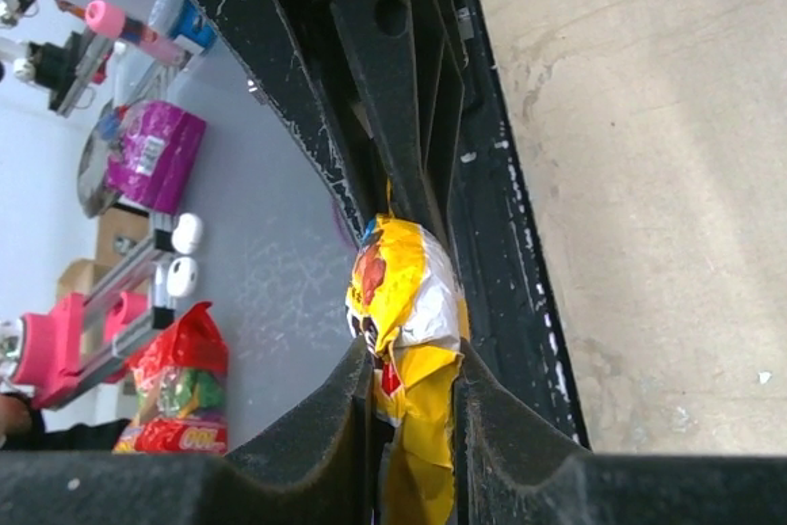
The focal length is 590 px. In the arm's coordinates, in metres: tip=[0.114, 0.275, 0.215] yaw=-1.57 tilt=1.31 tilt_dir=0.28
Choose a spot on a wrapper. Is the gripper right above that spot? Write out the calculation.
Wrapper: pixel (402, 297)
Going straight down, the gripper lands at: (715, 401)
Gap right in the image ≈ 0.017 m (measured parallel to the ground, though from here the point appears left of the landing spot)
Gap up in the image ≈ 0.006 m
Image right, in the arm's axes = (cos(yaw), sin(yaw)) = (cos(-1.57), sin(-1.57)) = (0.001, -1.000)
Image up, in the arm's axes = (-sin(yaw), cos(yaw)) = (1.000, 0.001)
Move = gap right * image right + gap up * image up = 0.017 * (0.001, -1.000) + 0.006 * (1.000, 0.001) = (0.006, -0.017) m
Target = tip + move = (0.114, 0.275) + (0.006, -0.017) = (0.120, 0.258) m
Length of the move = sqrt(0.006^2 + (-0.017)^2) = 0.018 m
Lined up (within 0.02 m)? 0.018 < 0.02, so yes
